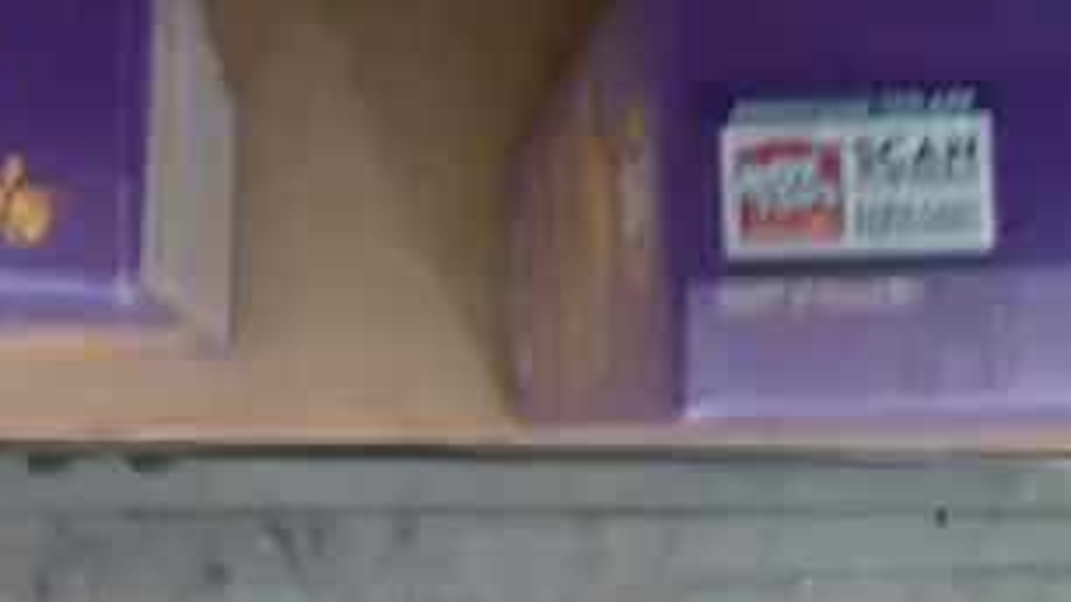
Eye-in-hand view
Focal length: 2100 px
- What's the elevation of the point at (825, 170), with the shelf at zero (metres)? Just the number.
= 0.201
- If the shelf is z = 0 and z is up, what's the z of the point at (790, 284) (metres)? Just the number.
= 0.201
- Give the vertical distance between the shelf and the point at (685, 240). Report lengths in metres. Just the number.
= 0.199
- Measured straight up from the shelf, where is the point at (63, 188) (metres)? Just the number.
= 0.200
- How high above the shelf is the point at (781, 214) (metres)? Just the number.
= 0.201
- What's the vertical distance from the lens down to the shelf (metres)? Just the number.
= 0.401
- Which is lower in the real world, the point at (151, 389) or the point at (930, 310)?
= point at (151, 389)
